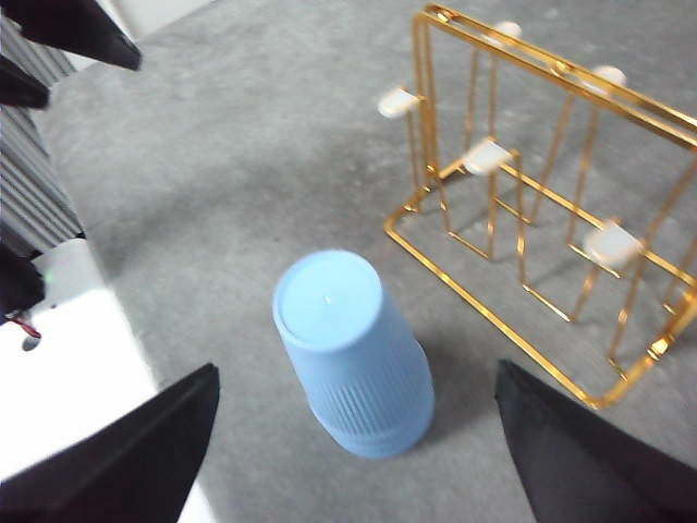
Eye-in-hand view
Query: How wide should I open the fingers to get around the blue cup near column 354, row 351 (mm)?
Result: 69 mm
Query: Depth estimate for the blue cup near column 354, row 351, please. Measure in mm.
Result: 240 mm
